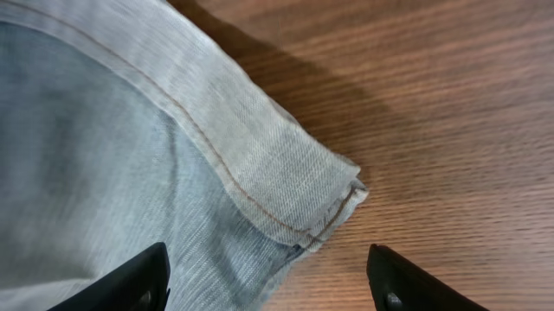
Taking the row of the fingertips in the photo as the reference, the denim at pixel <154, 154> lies above it.
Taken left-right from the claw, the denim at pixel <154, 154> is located 0.062m left.
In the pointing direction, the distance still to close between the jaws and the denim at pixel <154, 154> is 0.059m.
